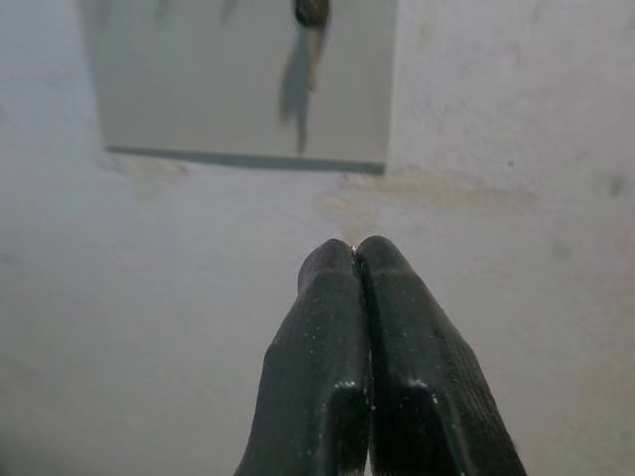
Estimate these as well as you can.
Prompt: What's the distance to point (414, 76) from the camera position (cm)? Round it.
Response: 33 centimeters

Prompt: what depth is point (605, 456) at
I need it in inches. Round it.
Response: 16 inches

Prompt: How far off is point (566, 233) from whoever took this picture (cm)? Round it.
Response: 34 centimeters

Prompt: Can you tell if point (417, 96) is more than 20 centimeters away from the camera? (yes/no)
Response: yes

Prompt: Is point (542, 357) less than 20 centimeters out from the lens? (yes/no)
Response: no

